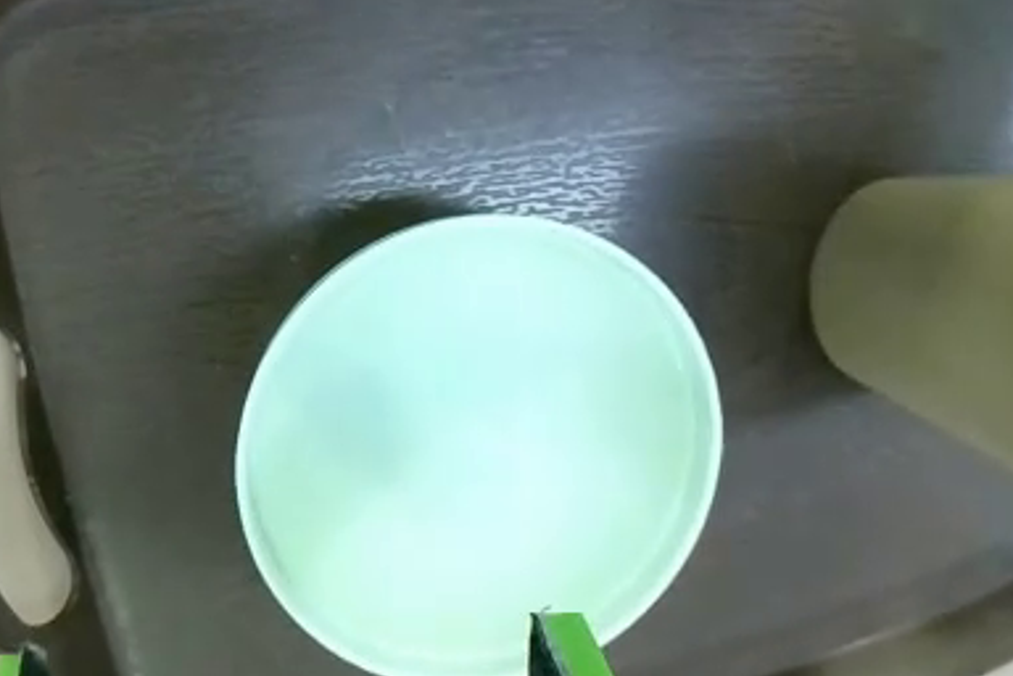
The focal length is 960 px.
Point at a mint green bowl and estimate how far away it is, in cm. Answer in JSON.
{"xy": [478, 450], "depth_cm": 26.1}
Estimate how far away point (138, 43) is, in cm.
23.9
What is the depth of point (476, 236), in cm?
20.9
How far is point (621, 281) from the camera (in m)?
0.213
